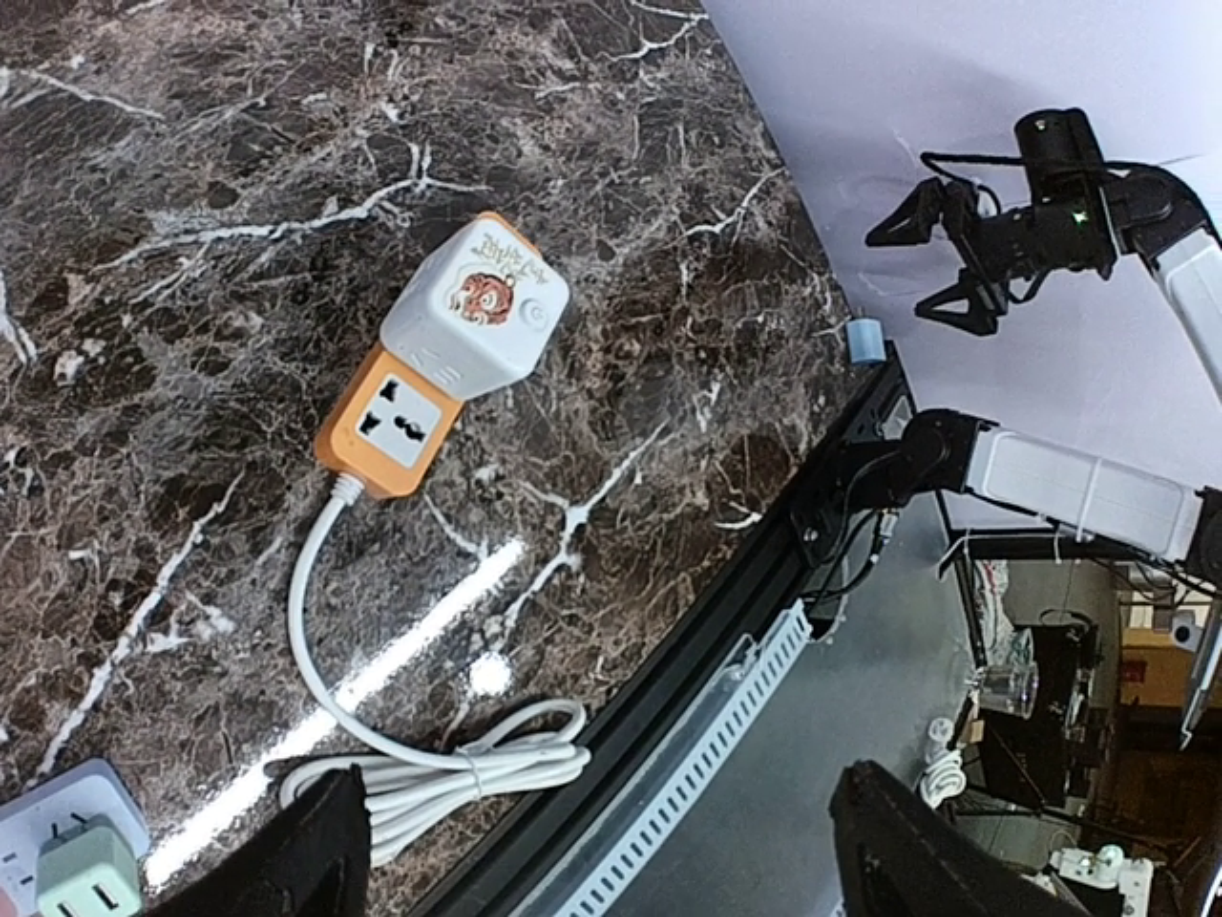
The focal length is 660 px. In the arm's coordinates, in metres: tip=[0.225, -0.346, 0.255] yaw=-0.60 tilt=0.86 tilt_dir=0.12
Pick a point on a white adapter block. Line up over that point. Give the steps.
White adapter block: pixel (478, 314)
Where the gripper would land: (269, 622)
Error right in the image ≈ 0.061 m
Error up in the image ≈ 0.130 m
Image right, in the arm's axes = (cos(yaw), sin(yaw)) = (cos(-0.60), sin(-0.60)) = (0.825, -0.565)
Image up, in the arm's axes = (-sin(yaw), cos(yaw)) = (0.565, 0.825)
Move = error right × image right + error up × image up = 0.061 × (0.825, -0.565) + 0.130 × (0.565, 0.825) = (0.124, 0.073) m
New position = tip + move = (0.225, -0.346) + (0.124, 0.073) = (0.349, -0.273) m
Distance to move = √(0.124² + 0.073²) = 0.144 m
Lined up already (within 0.02 m)? 0.144 ≥ 0.02, so no
